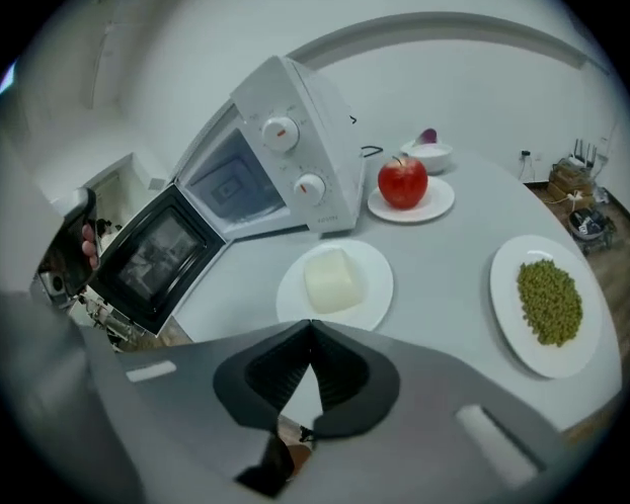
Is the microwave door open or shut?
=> The microwave door is open.
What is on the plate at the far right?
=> It is a pile of small green peas or beans.
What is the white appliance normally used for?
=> Heating food
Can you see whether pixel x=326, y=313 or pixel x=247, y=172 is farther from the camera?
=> pixel x=247, y=172
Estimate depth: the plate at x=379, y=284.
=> approx. 6.7 inches
